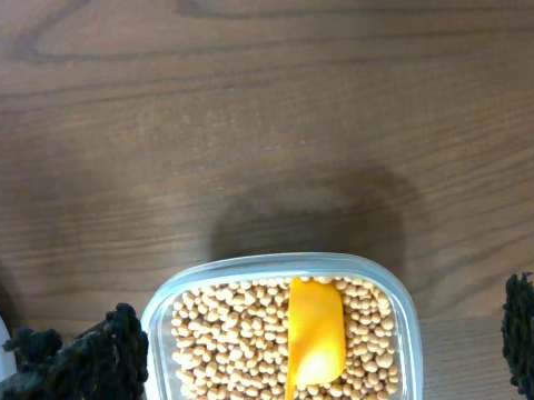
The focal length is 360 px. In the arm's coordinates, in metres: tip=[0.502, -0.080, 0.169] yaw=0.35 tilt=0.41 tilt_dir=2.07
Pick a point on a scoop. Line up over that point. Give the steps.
Scoop: at (317, 335)
Going straight down, the gripper lands at: (323, 254)
Offset right in the picture ~ -0.004 m
Offset up in the picture ~ -0.045 m
Picture right, in the arm's axes = (cos(yaw), sin(yaw)) = (cos(0.35), sin(0.35)) = (0.939, 0.343)
Picture up, in the arm's axes = (-sin(yaw), cos(yaw)) = (-0.343, 0.939)
Move = offset right * picture right + offset up * picture up = -0.004 * (0.939, 0.343) + (-0.045) * (-0.343, 0.939) = (0.012, -0.044) m
Goal = tip + move = (0.502, -0.080) + (0.012, -0.044) = (0.514, -0.124) m
Length of the move = sqrt(0.012**2 + (-0.044)**2) = 0.046 m
Lined up to begin with (within 0.02 m)? 0.046 >= 0.02, so no
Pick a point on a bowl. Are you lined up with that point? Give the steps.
Bowl: at (299, 265)
Going straight down, the gripper lands at: (323, 254)
Offset right in the picture ~ -0.014 m
Offset up in the picture ~ -0.006 m
Picture right, in the arm's axes = (cos(yaw), sin(yaw)) = (cos(0.35), sin(0.35)) = (0.939, 0.343)
Picture up, in the arm's axes = (-sin(yaw), cos(yaw)) = (-0.343, 0.939)
Move = offset right * picture right + offset up * picture up = -0.014 * (0.939, 0.343) + (-0.006) * (-0.343, 0.939) = (-0.011, -0.010) m
Goal = tip + move = (0.502, -0.080) + (-0.011, -0.010) = (0.491, -0.090) m
Length of the move = sqrt((-0.011)**2 + (-0.010)**2) = 0.015 m
Lined up (within 0.02 m)? 0.015 < 0.02, so yes
